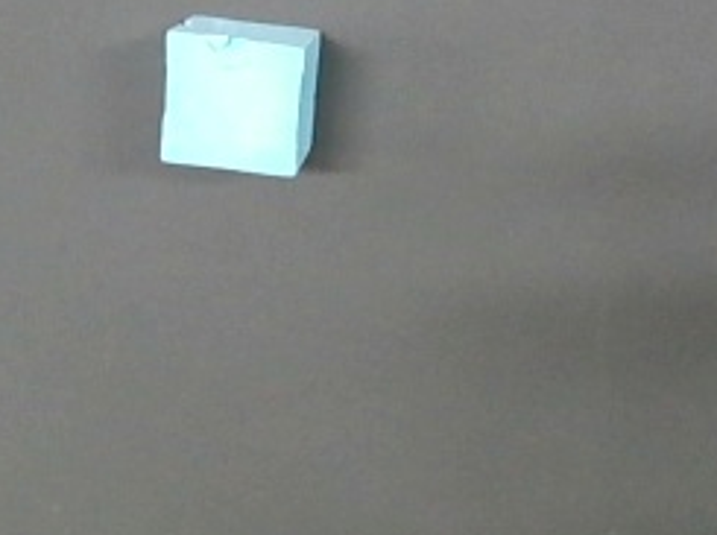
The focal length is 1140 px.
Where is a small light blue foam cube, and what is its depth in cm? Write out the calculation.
Pixel: (241, 80)
Opposite edges: (168, 88), (313, 104)
Size in pixels = sqrt((313 - 168)^2 + (104 - 88)^2) = 146 px
Real size ≈ 6.3 cm
Depth = focal length * real size / size in pixels = 1140 * 6.3 / 146 = 49.2 cm
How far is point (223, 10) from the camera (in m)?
0.547
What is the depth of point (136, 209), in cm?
57.3
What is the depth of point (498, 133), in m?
0.561
